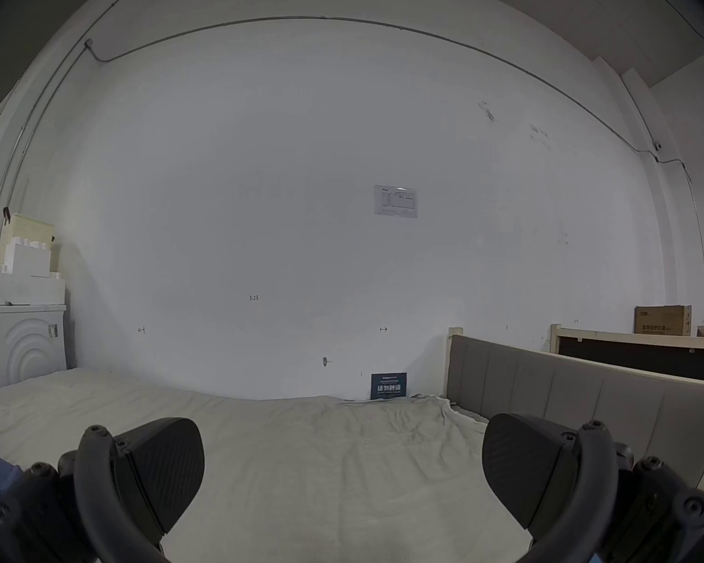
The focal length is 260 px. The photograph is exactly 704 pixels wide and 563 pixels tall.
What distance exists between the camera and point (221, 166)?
115.9 centimetres

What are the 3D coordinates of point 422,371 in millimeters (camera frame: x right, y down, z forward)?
(349, 443, 1202)

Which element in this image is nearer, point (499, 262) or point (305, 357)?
point (305, 357)

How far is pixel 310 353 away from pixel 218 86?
66.58 inches

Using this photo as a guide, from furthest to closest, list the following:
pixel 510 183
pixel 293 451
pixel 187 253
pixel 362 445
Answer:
pixel 510 183 → pixel 187 253 → pixel 362 445 → pixel 293 451

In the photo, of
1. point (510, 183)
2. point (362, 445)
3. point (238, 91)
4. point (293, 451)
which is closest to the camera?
point (293, 451)

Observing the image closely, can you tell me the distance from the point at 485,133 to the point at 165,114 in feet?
6.770

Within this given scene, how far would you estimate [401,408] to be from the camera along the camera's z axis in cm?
98.8

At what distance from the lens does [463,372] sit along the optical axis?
96.7 cm

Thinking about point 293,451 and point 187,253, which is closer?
point 293,451

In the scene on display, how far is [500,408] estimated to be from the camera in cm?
68.7

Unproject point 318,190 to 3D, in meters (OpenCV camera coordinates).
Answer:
(-0.163, -0.445, 1.212)

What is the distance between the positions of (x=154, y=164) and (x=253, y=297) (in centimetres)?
101.9

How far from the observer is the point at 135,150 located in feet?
3.596

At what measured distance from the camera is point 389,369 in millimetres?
1184

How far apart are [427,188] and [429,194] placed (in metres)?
0.032

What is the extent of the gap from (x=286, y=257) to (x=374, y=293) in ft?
1.449

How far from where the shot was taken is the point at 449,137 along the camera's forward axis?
4.396 ft

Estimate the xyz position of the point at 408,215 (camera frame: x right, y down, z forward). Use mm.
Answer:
(287, -332, 1261)

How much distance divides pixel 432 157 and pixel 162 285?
159.0 cm

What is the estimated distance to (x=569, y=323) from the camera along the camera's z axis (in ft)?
4.455

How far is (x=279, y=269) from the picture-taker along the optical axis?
116.0 centimetres

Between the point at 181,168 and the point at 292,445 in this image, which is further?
the point at 181,168
